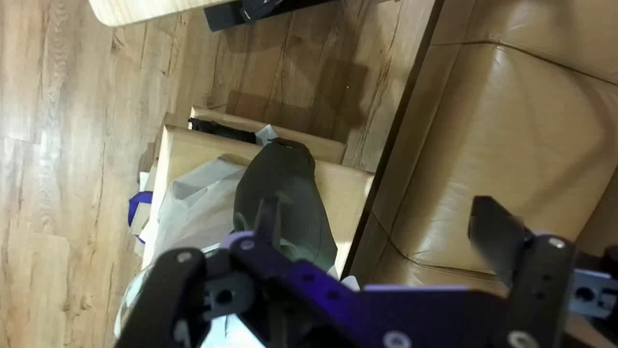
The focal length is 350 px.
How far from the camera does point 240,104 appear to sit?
4.034ft

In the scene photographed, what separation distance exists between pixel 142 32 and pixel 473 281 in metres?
1.263

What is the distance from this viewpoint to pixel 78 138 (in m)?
1.203

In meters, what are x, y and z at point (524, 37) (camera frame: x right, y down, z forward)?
(0.485, -0.313, 0.808)

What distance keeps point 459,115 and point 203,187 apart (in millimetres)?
634

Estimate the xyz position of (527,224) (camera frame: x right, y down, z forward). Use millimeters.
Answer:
(577, 133, 945)

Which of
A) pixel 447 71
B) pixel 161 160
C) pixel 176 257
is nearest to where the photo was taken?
pixel 176 257

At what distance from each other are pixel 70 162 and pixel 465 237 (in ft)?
4.222

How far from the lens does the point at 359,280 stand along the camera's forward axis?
49.65 inches

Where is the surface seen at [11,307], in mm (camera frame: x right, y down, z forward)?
(-1144, 507, 1356)

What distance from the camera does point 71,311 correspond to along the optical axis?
4.563 ft

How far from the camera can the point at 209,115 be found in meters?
1.121

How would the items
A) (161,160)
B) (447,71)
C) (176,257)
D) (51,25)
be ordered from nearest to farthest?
(176,257), (161,160), (447,71), (51,25)

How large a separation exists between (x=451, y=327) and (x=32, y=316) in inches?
70.17

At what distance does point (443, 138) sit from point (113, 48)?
1.046 metres

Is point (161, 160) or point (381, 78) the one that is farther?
point (381, 78)

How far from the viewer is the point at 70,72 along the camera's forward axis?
1140mm

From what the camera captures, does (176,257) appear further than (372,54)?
No

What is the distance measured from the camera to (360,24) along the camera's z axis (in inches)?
47.35

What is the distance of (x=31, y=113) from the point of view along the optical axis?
1164 mm

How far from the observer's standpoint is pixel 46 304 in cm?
136.9

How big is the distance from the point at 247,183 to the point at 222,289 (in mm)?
393

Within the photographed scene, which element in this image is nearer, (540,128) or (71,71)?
(540,128)
